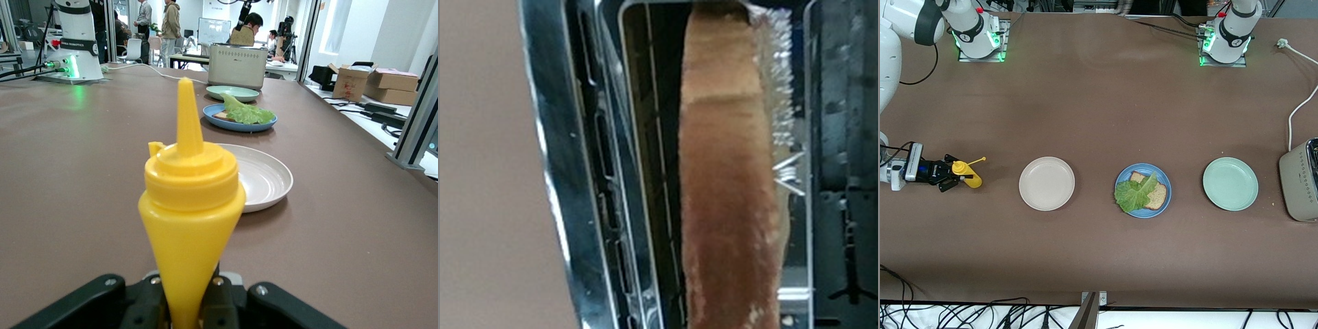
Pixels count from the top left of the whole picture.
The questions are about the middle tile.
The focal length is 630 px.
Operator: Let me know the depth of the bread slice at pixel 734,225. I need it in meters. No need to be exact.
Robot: 0.13m
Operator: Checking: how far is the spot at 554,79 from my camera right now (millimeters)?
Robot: 193mm
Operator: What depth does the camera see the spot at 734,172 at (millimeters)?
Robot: 133mm
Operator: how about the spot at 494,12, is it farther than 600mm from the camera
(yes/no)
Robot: no
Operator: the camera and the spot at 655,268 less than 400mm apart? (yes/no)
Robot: yes
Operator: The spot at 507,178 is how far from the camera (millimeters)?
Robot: 436mm
